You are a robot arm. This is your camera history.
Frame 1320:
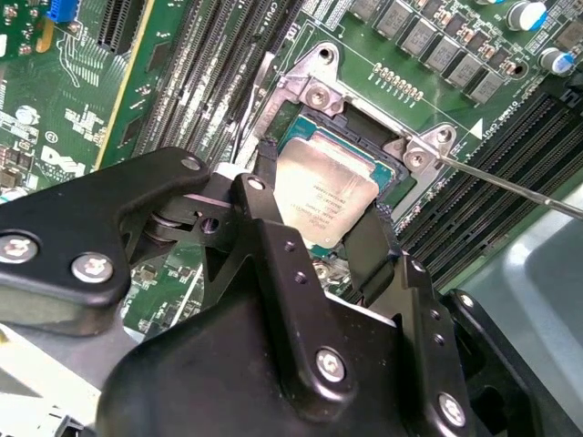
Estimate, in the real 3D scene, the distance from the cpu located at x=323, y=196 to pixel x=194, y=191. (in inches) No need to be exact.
2 inches
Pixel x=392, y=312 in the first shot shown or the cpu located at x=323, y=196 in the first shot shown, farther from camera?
The cpu located at x=323, y=196 in the first shot shown
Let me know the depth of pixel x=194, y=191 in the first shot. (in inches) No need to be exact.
4 inches
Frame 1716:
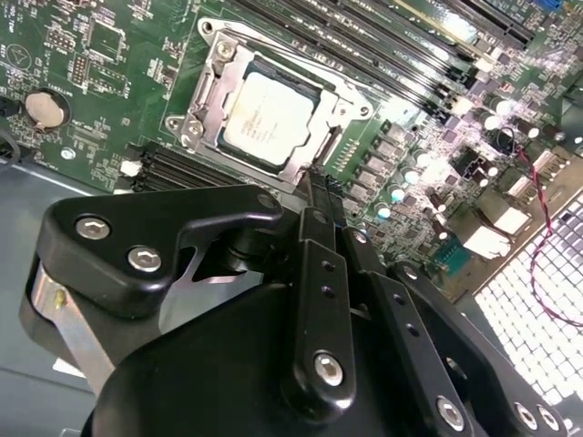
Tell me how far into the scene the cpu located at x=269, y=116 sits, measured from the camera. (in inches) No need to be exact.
8 inches
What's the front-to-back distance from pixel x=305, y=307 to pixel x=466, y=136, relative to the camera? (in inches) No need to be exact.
5 inches
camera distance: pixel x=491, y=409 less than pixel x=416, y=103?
Yes
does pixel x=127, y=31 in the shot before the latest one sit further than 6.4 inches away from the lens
No
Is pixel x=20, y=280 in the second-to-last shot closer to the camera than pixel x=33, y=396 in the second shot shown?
Yes
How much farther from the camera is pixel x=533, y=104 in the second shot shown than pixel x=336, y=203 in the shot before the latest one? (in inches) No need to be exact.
2 inches
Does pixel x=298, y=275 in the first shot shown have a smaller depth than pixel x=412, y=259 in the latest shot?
Yes
